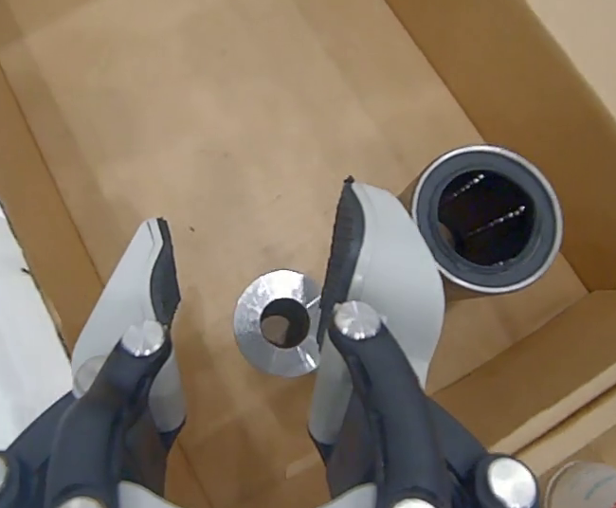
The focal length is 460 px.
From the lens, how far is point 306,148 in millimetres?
228

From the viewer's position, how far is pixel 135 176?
21.9 centimetres

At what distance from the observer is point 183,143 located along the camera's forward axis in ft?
0.732

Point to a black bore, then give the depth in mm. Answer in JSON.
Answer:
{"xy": [486, 217], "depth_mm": 179}

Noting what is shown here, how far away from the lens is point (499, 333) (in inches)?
8.71

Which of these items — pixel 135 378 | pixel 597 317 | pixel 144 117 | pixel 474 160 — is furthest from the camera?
pixel 144 117

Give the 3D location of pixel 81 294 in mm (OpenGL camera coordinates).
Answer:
(-94, -17, -180)

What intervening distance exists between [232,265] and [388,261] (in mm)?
129

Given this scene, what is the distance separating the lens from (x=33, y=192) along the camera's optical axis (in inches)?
7.15

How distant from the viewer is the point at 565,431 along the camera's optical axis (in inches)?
5.96

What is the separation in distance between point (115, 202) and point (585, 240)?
0.727 feet

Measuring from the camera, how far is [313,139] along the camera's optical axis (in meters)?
0.228

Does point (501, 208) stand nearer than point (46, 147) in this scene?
Yes

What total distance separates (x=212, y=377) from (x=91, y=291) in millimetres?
67

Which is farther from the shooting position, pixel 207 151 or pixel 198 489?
pixel 207 151

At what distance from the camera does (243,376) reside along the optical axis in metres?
0.210

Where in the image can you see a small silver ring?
[276, 322]

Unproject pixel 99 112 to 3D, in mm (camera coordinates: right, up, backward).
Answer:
(-109, 73, -222)

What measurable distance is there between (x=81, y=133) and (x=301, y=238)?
0.125 m
